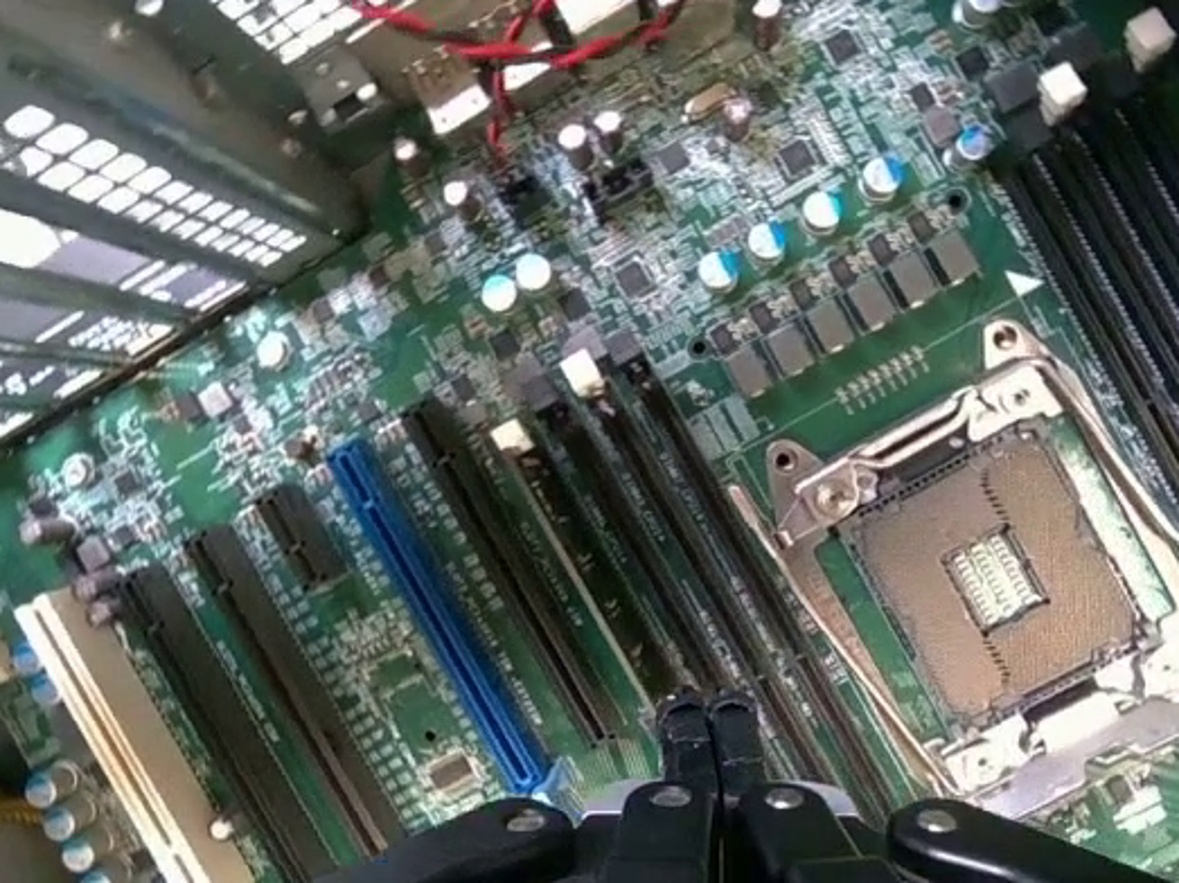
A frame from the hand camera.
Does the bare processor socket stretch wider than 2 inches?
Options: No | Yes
Yes
